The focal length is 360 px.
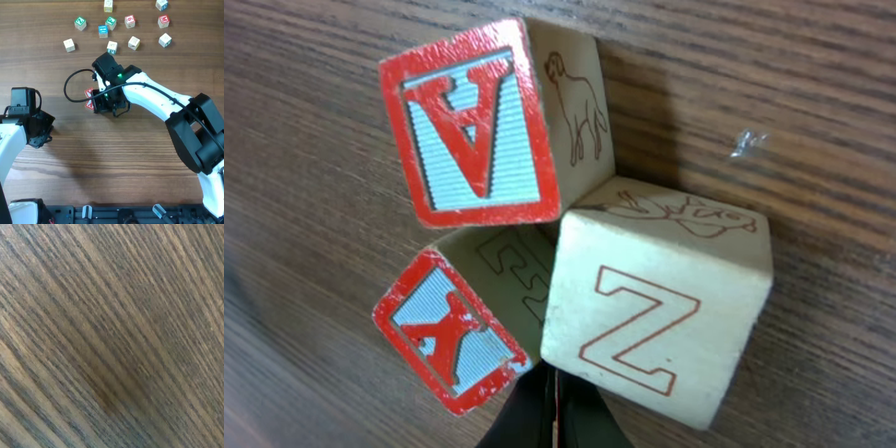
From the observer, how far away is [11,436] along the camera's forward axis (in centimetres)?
10.2

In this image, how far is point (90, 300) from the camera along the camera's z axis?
96 millimetres

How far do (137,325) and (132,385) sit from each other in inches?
0.72

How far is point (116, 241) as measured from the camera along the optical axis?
93 millimetres

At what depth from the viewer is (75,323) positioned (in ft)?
0.317

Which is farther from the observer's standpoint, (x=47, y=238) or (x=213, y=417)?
(x=213, y=417)

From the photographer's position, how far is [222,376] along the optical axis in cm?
11.0

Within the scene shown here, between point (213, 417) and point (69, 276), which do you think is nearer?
point (69, 276)

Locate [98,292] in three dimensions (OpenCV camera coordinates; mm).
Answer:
(-3, -11, 95)

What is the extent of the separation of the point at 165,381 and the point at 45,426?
0.125 ft

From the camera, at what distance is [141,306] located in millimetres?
99

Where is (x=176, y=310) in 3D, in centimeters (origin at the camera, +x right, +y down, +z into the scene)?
(1.8, -0.7, 10.1)

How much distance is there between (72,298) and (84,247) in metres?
0.013

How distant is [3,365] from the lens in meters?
0.096

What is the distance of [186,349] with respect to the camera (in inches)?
4.14

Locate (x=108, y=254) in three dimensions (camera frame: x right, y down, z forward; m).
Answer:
(-0.001, -0.021, 0.093)

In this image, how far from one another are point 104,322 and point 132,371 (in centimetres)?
1.7

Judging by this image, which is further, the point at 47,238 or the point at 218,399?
the point at 218,399

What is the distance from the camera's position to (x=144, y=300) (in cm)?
9.8
